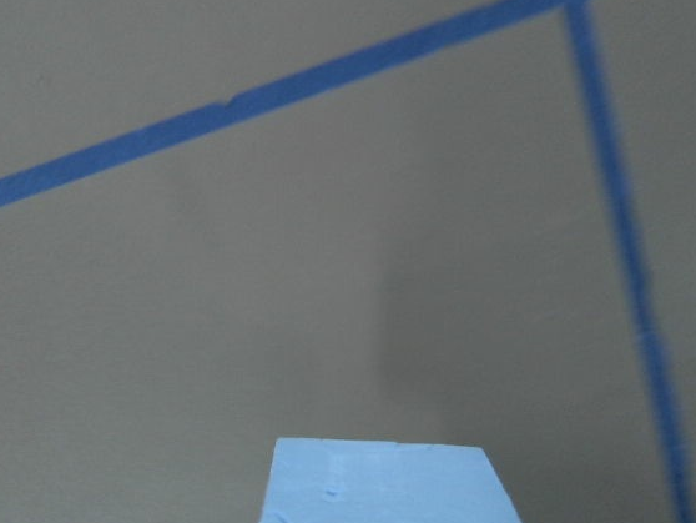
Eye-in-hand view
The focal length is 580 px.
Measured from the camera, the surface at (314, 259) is 21 centimeters away.
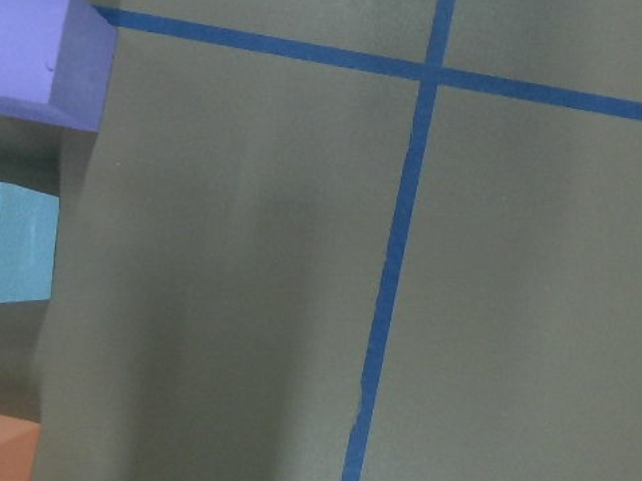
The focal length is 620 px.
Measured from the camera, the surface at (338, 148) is 35 centimeters away.
